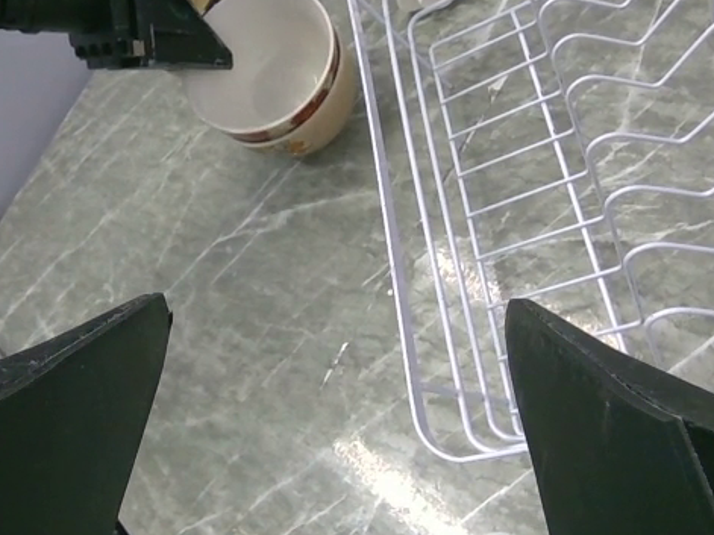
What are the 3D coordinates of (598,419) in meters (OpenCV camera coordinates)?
(0.037, 0.024, 0.094)

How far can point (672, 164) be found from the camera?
337 mm

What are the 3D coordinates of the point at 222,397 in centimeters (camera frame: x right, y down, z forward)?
(-10.0, 9.6, 44.5)

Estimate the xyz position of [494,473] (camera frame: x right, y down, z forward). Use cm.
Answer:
(7.6, 11.3, 33.4)

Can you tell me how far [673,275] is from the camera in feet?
1.046

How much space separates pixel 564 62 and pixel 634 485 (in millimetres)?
365

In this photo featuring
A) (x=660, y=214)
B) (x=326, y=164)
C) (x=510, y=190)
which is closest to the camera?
(x=660, y=214)

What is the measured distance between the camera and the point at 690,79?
1.135 ft

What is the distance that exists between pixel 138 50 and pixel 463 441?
30.9 cm

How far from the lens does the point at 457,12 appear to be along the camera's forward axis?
1.474 ft

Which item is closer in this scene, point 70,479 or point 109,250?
point 70,479

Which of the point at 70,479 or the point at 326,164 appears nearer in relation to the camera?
the point at 70,479

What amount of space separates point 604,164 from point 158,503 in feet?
1.273

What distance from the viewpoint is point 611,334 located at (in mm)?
325

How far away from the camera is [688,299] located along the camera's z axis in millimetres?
312

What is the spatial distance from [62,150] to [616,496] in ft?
2.359

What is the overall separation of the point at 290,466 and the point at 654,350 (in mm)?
234

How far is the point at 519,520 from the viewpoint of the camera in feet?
1.051

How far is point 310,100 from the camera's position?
0.395 meters

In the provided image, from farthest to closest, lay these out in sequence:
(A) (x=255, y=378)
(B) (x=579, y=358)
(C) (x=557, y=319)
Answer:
(A) (x=255, y=378), (C) (x=557, y=319), (B) (x=579, y=358)

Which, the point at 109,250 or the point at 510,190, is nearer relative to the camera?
the point at 510,190

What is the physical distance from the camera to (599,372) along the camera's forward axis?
96mm

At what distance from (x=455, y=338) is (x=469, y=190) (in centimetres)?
10.0
